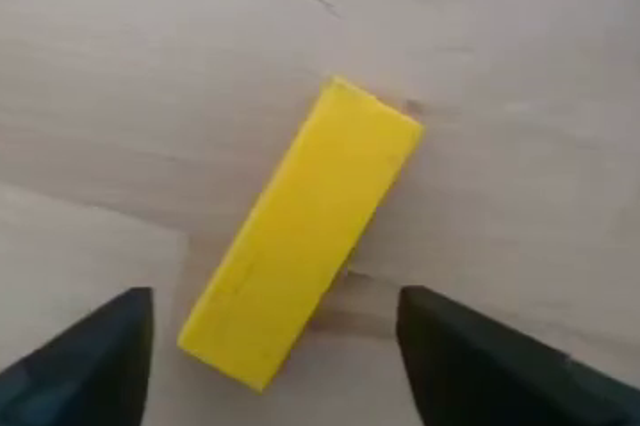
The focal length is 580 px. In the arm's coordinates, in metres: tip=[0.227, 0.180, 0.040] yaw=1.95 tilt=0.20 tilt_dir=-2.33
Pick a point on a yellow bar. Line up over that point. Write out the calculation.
Yellow bar: pixel (300, 237)
Spot straight below the gripper: (290, 285)
Error right in the picture ≈ 0.001 m
Error up in the picture ≈ 0.010 m
Picture right, in the arm's axes = (cos(yaw), sin(yaw)) = (cos(1.95), sin(1.95)) = (-0.370, 0.929)
Picture up, in the arm's axes = (-sin(yaw), cos(yaw)) = (-0.929, -0.370)
Move = error right × picture right + error up × picture up = 0.001 × (-0.370, 0.929) + 0.010 × (-0.929, -0.370) = (-0.010, -0.003) m
New position = tip + move = (0.227, 0.180) + (-0.010, -0.003) = (0.217, 0.177) m
Distance to move = √((-0.010)² + (-0.003)²) = 0.010 m
Already lined up (within 0.02 m)? 0.010 < 0.02, so yes
